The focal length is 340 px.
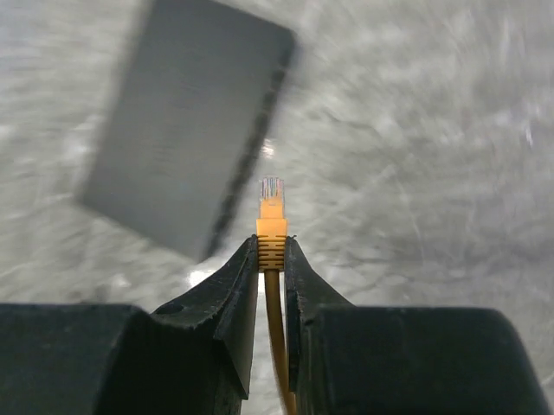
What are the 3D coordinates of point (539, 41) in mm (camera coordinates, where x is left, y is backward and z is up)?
(-156, -205, 101)

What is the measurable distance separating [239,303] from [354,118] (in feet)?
0.566

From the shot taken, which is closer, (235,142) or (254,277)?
(254,277)

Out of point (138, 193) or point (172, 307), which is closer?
point (172, 307)

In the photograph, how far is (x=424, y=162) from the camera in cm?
22.0

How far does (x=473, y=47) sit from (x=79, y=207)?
298mm

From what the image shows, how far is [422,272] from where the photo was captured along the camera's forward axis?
0.737 ft

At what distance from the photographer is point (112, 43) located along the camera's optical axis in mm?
247

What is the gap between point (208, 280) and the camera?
9.7 centimetres

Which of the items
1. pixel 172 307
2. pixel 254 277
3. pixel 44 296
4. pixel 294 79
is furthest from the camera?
pixel 44 296

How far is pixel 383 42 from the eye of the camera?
8.62 inches

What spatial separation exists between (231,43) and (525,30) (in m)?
0.180

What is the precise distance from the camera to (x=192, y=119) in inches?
8.49

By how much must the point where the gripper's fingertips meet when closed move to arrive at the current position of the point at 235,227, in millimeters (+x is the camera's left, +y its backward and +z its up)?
(29, -93, 3)

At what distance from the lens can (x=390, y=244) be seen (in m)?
0.227

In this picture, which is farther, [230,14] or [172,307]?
[230,14]

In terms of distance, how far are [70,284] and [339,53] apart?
10.42 inches

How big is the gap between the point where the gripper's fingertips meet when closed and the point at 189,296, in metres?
0.067

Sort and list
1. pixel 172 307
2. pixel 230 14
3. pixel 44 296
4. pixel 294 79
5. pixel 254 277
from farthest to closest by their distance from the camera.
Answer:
pixel 44 296 > pixel 294 79 > pixel 230 14 > pixel 254 277 > pixel 172 307

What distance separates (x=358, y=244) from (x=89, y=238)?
0.202m

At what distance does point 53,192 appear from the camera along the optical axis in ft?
0.860

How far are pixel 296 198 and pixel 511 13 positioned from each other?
175mm

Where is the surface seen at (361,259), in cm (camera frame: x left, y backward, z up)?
(-5.3, -23.0, -3.7)

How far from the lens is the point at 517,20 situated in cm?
20.6

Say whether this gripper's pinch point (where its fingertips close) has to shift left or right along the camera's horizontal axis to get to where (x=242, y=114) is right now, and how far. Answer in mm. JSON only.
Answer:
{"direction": "left", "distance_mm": 20}

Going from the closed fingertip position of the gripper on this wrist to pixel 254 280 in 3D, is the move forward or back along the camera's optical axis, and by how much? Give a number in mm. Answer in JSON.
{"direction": "back", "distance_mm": 26}

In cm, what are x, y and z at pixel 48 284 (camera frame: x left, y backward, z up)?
(18.8, -26.9, -6.3)
